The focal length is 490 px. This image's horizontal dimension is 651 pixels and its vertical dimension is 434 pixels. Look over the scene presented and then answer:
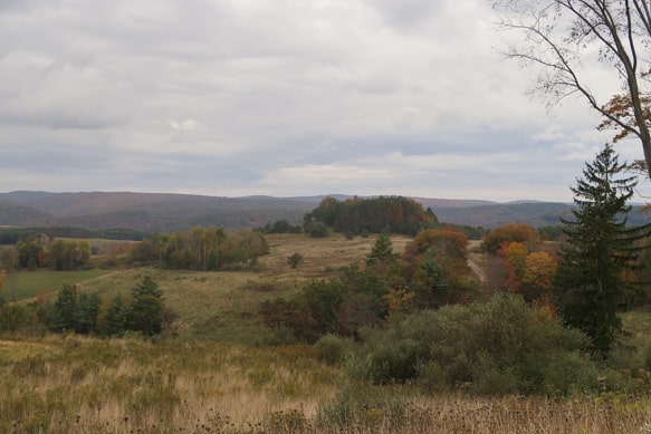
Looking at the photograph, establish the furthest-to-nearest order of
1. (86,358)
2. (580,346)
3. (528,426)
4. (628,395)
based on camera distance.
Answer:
1. (86,358)
2. (580,346)
3. (628,395)
4. (528,426)

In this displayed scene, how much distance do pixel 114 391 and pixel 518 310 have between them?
8.62 meters

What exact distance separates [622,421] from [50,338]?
80.4 feet

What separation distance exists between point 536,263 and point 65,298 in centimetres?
5470

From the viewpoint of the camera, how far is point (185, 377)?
1153cm

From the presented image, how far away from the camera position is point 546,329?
10.8m

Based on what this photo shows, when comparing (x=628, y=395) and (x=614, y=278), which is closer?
(x=628, y=395)

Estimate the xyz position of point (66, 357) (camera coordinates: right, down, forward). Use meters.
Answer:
(-7.72, 4.21, 14.90)

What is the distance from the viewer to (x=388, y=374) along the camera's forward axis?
12248 mm

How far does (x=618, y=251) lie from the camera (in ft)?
87.2

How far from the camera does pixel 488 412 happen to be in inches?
237

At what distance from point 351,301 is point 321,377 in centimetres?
3309

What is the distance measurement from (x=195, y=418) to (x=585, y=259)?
21954 millimetres

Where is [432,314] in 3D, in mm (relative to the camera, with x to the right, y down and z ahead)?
(2925, 2647, 13133)

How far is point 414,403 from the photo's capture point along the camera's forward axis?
6.95 meters

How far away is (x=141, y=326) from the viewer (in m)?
49.1

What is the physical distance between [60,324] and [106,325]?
716 centimetres

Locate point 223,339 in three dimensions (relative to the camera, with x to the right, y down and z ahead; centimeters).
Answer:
(-951, 1156, 4623)

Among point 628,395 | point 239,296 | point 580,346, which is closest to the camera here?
point 628,395

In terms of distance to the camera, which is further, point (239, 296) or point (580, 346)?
point (239, 296)

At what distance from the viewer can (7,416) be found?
7057 millimetres

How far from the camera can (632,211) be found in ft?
76.1

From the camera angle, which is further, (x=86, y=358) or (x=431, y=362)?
(x=86, y=358)
